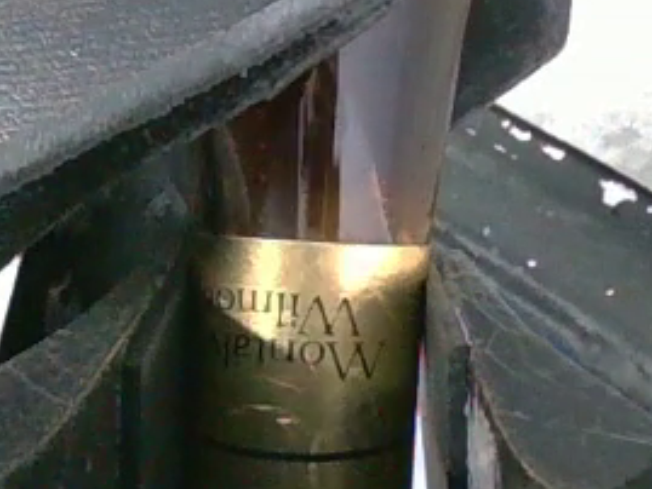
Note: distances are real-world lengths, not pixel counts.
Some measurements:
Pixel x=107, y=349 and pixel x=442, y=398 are four centimetres apart.
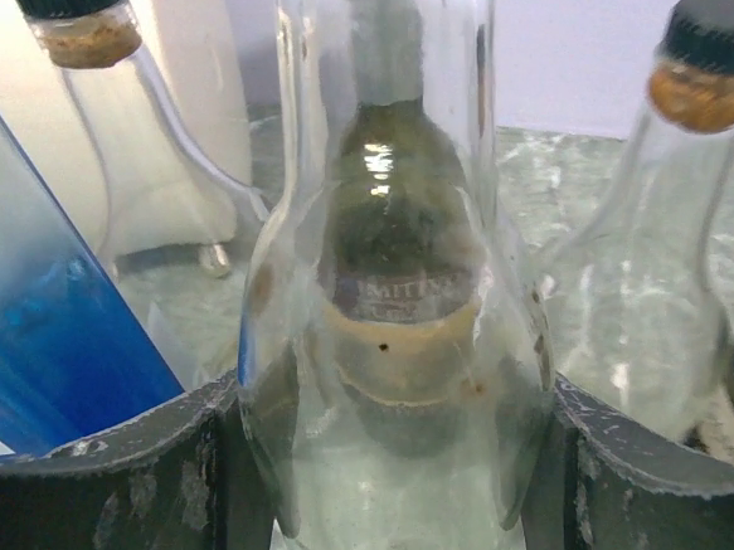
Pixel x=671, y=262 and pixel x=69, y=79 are twenty centimetres apart.
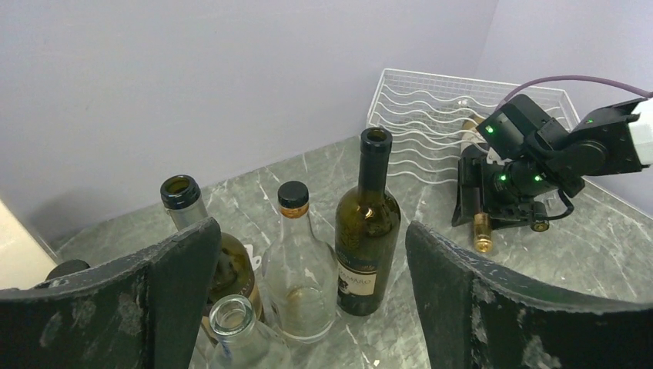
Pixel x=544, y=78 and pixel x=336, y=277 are sixty-nine centimetres apart.
